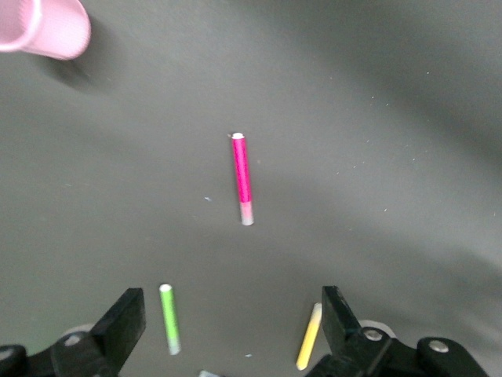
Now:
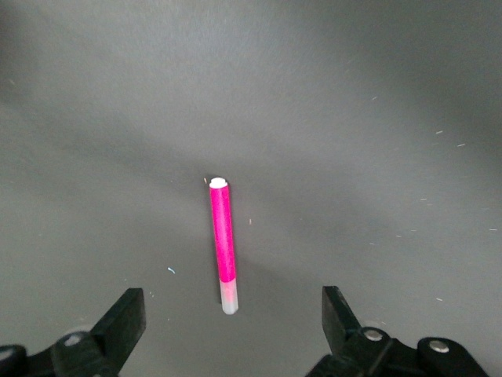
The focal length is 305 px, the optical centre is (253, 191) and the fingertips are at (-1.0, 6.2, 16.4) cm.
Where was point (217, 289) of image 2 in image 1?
[238, 210]
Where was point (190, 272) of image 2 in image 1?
[220, 199]
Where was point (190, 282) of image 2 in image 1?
[220, 206]
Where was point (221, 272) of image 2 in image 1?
[241, 196]
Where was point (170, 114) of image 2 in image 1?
[206, 94]
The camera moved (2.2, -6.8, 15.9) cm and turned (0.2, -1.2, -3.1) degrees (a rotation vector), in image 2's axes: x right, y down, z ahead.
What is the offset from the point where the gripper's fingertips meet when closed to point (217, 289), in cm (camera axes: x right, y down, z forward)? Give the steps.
Same point in image 1: (238, 210)
Lens distortion: small
Without the rotation = (238, 210) rotated by (-0.2, 1.2, 3.1) degrees = (243, 210)
Parallax in y = 210 - 289 = -79 px
Pixels from centre = 210 - 191 = 19 px
Depth = (focal length * move down - pixels from centre * move ahead) / parallax = (305 * (-6.8) - 19 * 15.9) / (-79) = (-2074 - 302.1) / (-79) = -2376.1 / (-79) = 30.1 cm
Right of the camera = (x - centre x) * depth / focal length = (217 - 253) * 30.1 / 305 = -3.6 cm
Down from the camera = (y - centre y) * depth / focal length = (289 - 191) * 30.1 / 305 = 9.7 cm
Offset = (right, down, depth) - fingertips = (-3.6, 9.7, 30.1) - (-1.0, 6.2, 16.4) = (-2.6, 3.5, 13.7) cm
Would closing now pinch that exact spot? no
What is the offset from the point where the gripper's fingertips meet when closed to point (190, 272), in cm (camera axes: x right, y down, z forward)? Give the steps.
Same point in image 1: (220, 199)
Lens distortion: small
Without the rotation = (220, 199) rotated by (-0.2, 1.2, 3.1) degrees = (226, 198)
Parallax in y = 198 - 272 = -74 px
Pixels from centre = 198 - 191 = 7 px
Depth = (focal length * move down - pixels from centre * move ahead) / parallax = (305 * (-6.8) - 7 * 15.9) / (-74) = (-2074 - 111.3) / (-74) = -2185.3 / (-74) = 29.5 cm
Right of the camera = (x - centre x) * depth / focal length = (190 - 253) * 29.5 / 305 = -6.1 cm
Down from the camera = (y - centre y) * depth / focal length = (272 - 191) * 29.5 / 305 = 7.8 cm
Offset = (right, down, depth) - fingertips = (-6.1, 7.8, 29.5) - (-1.0, 6.2, 16.4) = (-5.1, 1.6, 13.1) cm
Would closing now pinch that exact spot? no
